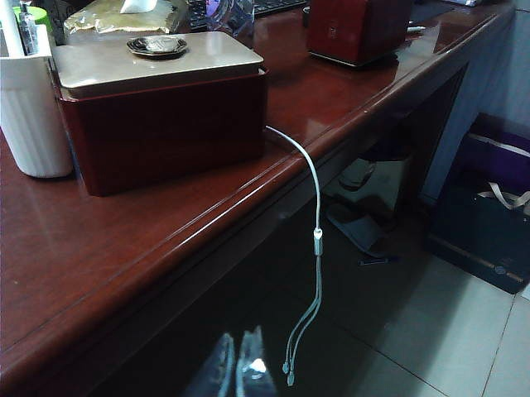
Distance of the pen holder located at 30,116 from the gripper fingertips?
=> 25.6 cm
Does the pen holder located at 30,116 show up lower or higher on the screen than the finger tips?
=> higher
